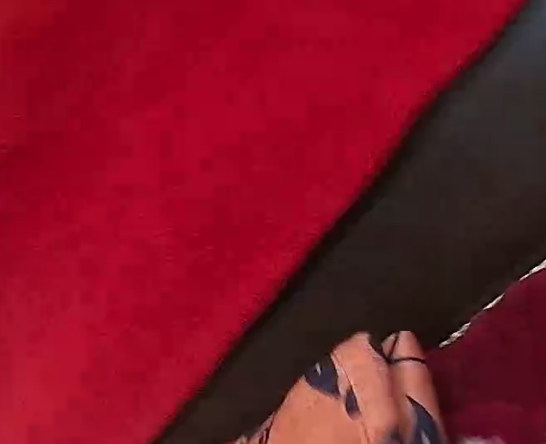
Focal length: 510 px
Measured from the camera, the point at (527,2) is 21 centimetres away.
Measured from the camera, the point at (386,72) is 24 centimetres away.
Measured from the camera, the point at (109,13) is 30 centimetres away.
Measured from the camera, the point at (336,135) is 25 centimetres away.
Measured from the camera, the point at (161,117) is 30 centimetres away.
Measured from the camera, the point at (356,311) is 26 centimetres away.
